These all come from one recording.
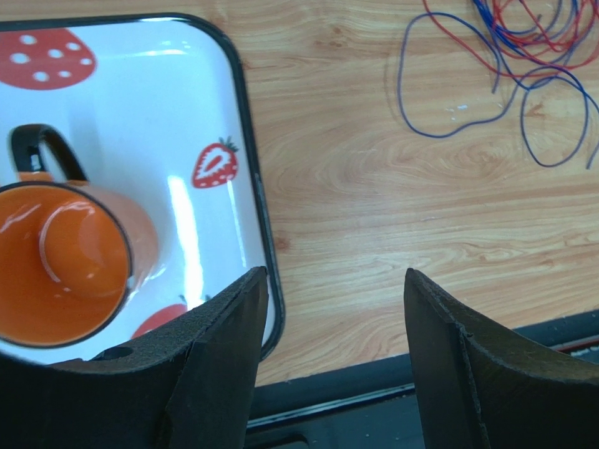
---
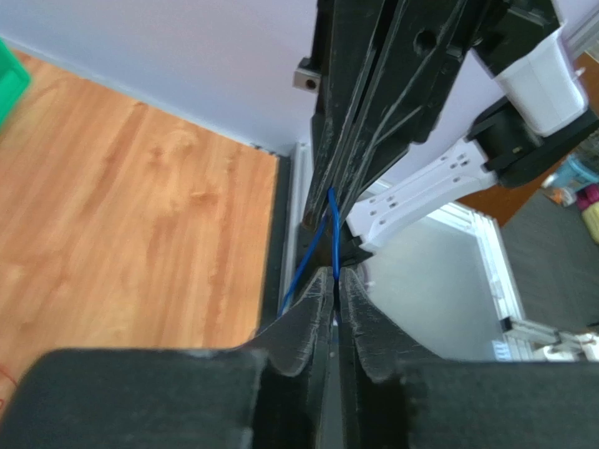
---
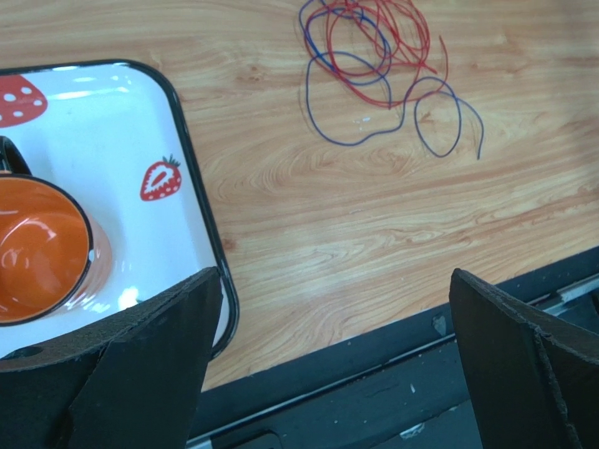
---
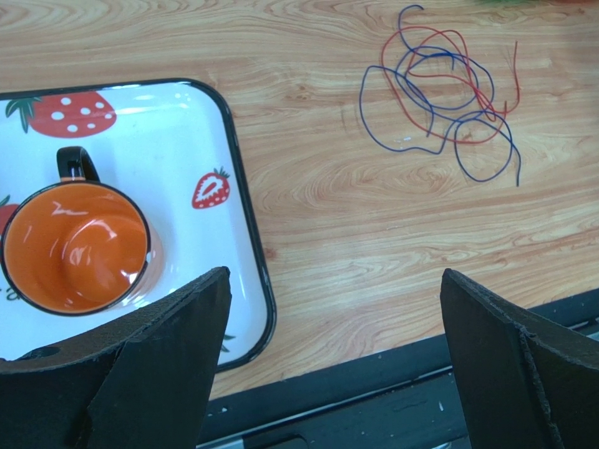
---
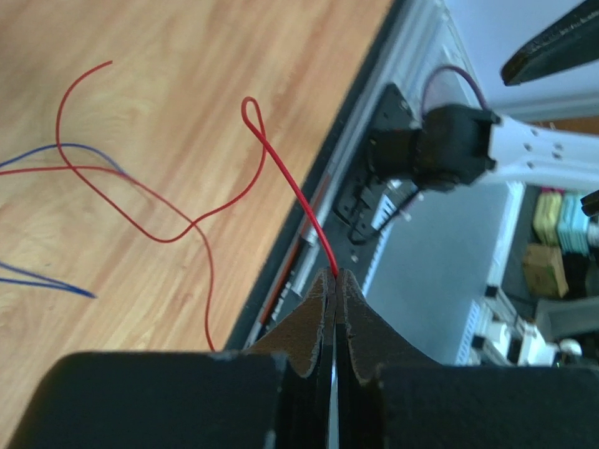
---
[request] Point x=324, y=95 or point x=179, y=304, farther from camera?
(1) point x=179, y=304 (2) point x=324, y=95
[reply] 2
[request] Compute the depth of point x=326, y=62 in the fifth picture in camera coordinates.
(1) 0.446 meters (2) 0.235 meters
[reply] 1
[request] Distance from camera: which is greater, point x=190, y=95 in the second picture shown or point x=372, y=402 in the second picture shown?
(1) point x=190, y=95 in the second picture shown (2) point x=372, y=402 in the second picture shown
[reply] 1
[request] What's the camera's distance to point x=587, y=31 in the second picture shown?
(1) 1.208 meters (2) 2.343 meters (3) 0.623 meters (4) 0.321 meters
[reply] 3
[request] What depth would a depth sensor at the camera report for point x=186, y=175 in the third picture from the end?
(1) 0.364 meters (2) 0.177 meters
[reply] 1
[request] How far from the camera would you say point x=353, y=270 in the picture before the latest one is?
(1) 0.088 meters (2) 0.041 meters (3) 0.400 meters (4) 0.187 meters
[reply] 3
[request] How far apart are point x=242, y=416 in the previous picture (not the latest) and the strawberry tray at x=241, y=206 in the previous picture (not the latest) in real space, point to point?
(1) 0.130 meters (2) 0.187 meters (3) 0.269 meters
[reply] 2
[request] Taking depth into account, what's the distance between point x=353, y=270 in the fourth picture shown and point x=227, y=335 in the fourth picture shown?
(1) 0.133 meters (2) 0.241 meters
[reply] 1
